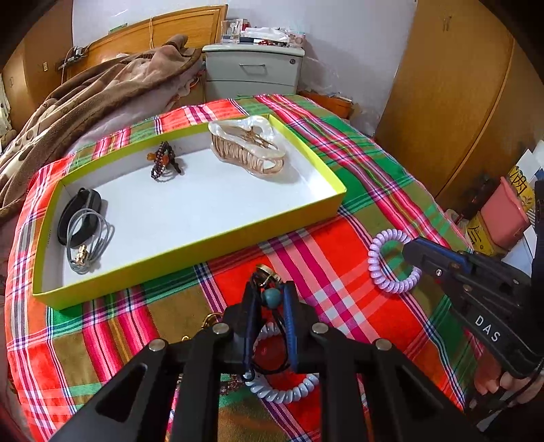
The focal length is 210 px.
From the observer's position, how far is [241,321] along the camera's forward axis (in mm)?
81

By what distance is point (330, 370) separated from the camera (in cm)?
5.4

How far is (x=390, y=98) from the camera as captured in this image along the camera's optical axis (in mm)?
937

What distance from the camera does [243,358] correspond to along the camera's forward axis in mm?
63

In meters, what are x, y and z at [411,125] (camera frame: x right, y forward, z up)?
(0.728, 0.782, 0.554)

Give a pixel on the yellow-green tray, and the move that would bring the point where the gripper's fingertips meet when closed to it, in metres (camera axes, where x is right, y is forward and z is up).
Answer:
[190,252], offset (-0.049, -0.006, 0.023)

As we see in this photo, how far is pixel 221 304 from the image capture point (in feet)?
0.43

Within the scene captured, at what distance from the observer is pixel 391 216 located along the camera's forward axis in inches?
7.73

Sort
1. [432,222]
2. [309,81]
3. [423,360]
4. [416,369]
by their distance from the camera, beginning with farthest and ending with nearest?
[309,81] → [432,222] → [423,360] → [416,369]

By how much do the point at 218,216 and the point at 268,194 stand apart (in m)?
0.05

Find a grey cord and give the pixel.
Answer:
[85, 231]

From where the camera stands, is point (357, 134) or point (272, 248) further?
point (357, 134)

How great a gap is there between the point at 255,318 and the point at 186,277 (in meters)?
0.07

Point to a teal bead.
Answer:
(273, 296)

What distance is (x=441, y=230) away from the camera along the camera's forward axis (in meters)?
0.20

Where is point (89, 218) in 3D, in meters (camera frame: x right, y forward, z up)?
(-0.162, 0.136, 0.014)

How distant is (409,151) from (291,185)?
999mm

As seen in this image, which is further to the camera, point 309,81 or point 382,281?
point 309,81

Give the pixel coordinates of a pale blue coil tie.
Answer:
[286,388]

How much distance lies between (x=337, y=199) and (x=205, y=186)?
12.0cm

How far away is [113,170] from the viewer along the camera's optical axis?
181 mm
